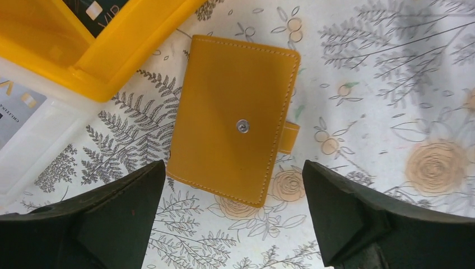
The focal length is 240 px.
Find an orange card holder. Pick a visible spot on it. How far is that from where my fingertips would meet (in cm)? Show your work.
Where the fingertips would meet: at (235, 167), depth: about 14.9 cm
Orange card holder: at (233, 131), depth: about 16.3 cm
Ahead = object depth - fingertip depth = 16.3 - 14.9 = 1.4 cm
Right of the fingertips: about -0.1 cm
Down from the fingertips: about -2.2 cm
Straight-line distance = sqrt(ahead^2 + right^2 + down^2) = sqrt(1.4^2 + (-0.1)^2 + (-2.2)^2) = 2.6 cm
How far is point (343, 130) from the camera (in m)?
0.177
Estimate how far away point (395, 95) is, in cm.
16.9
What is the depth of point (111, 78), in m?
0.154
